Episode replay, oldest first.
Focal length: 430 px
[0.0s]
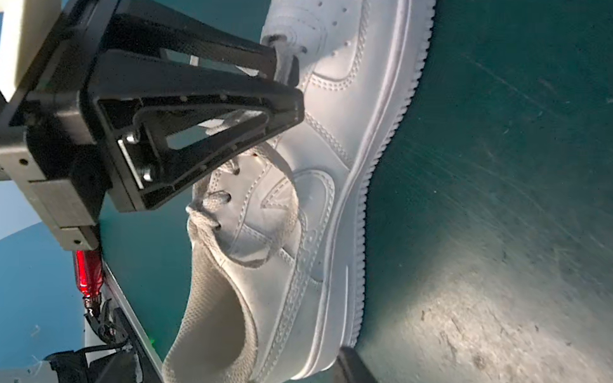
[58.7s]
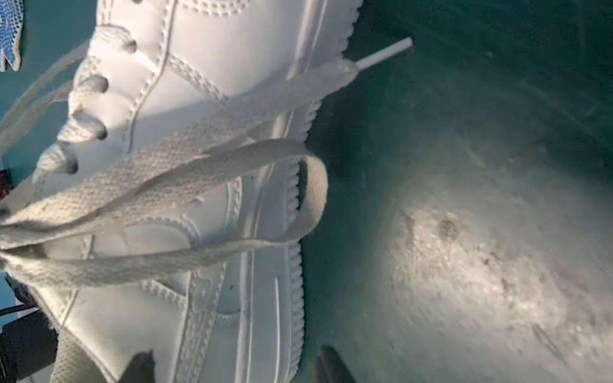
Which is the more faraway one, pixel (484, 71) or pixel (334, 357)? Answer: pixel (484, 71)
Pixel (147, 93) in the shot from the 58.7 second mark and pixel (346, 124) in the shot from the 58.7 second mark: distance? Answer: 2.9 inches
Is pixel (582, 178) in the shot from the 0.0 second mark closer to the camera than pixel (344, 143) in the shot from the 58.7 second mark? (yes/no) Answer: no
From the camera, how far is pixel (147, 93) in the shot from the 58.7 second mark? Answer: 4.4 inches
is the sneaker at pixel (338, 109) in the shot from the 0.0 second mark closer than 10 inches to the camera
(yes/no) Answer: yes
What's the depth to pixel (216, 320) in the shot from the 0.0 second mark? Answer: 10.3 inches
